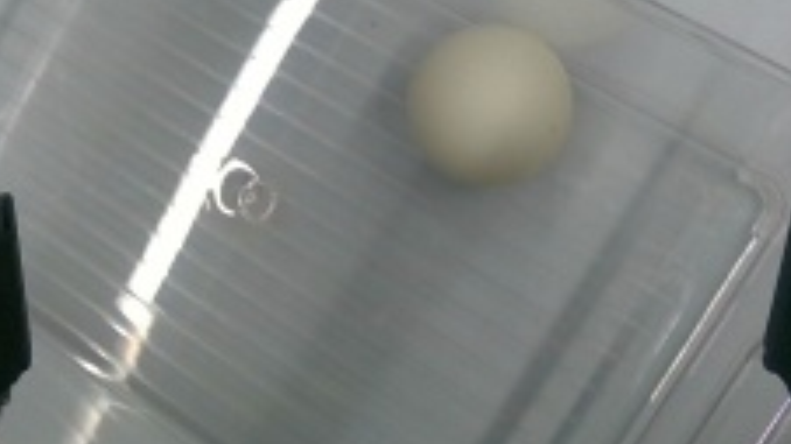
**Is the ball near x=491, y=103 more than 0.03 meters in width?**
Yes.

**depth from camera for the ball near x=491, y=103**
0.193 meters.

